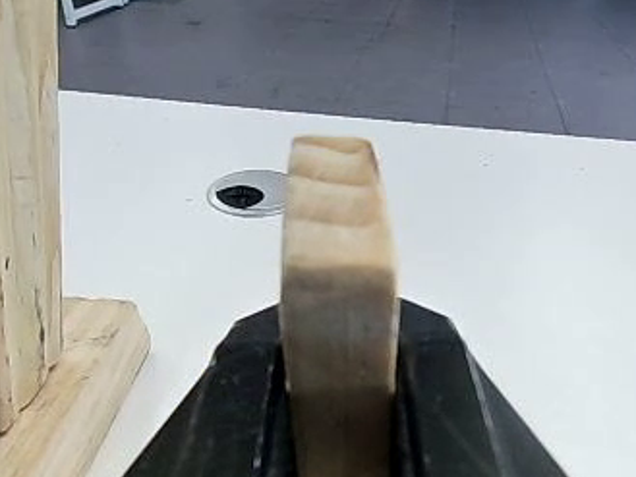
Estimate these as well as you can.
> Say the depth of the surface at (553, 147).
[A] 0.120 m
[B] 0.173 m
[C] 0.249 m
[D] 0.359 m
D
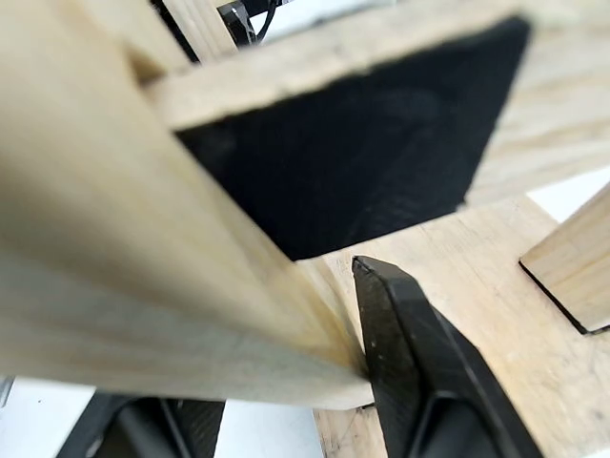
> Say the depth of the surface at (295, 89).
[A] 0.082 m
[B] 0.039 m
B
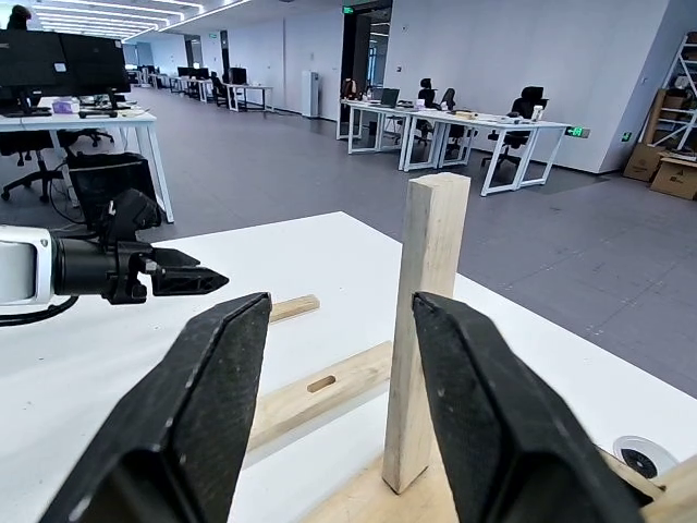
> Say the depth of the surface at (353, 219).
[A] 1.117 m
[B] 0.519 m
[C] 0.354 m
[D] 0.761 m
D
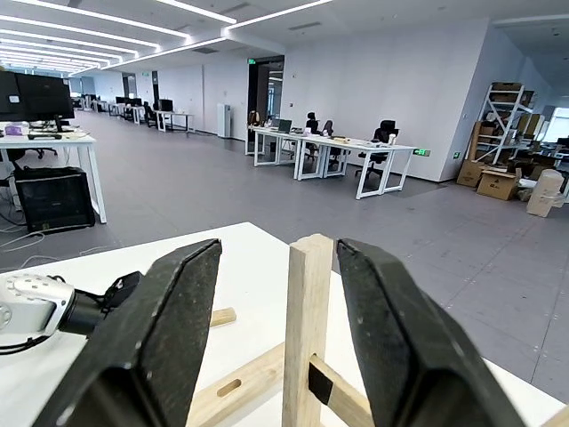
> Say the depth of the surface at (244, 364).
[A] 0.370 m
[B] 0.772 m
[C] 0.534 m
A
